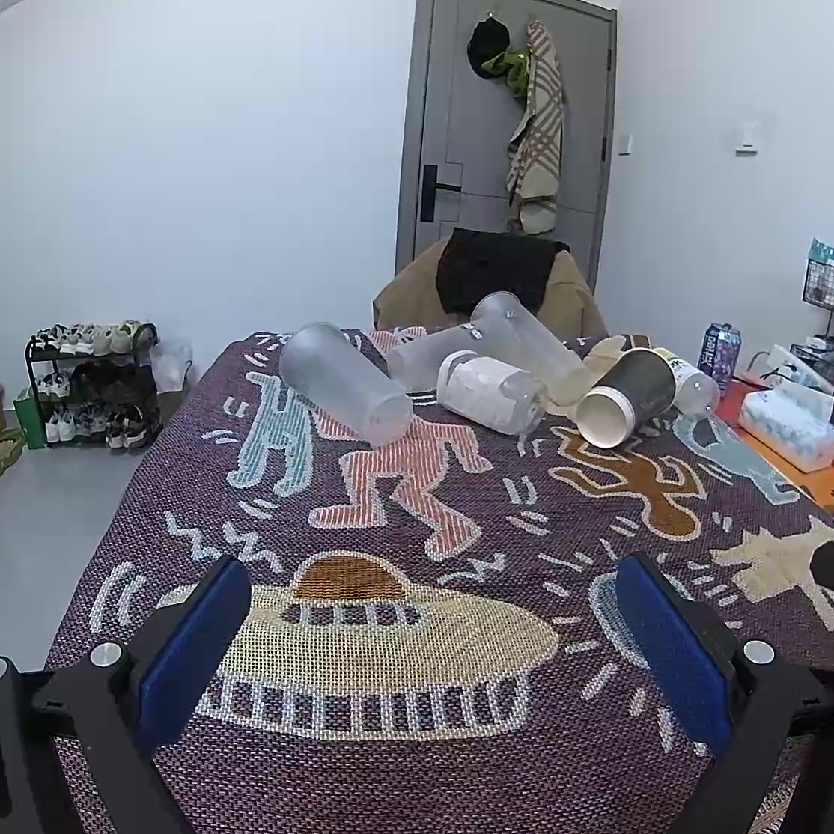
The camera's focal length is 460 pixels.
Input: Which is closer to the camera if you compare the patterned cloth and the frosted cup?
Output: patterned cloth
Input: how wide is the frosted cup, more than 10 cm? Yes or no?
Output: no
